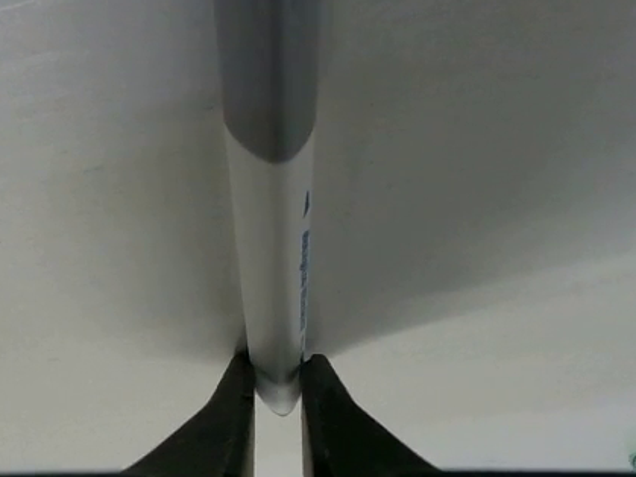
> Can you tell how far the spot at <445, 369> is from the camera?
165 millimeters.
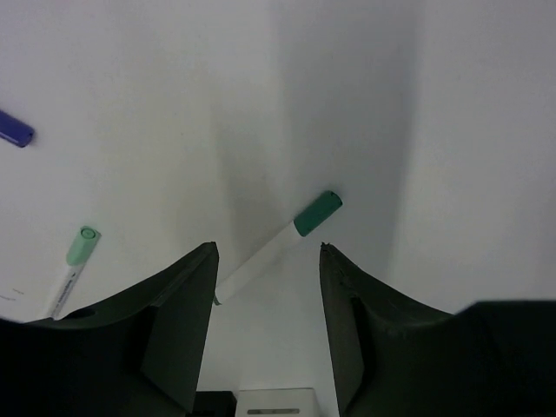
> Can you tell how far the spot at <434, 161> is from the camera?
184 millimeters.
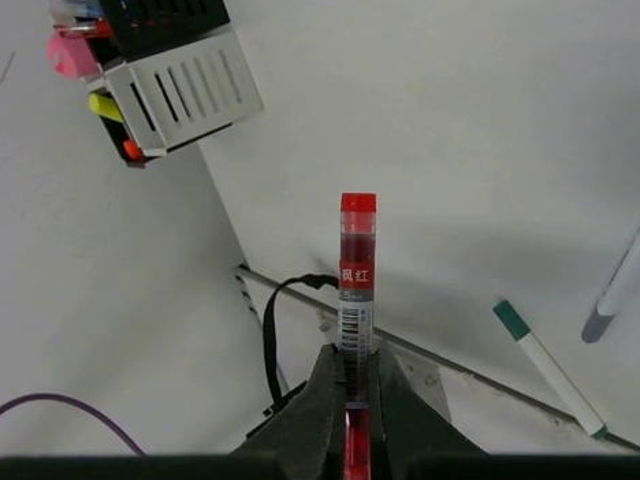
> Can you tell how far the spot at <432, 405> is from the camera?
526 millimeters.
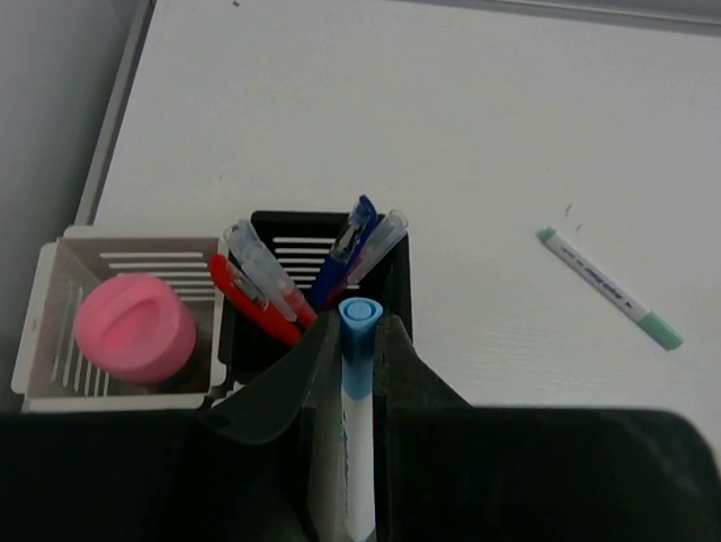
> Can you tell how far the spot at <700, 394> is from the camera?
343 millimeters.
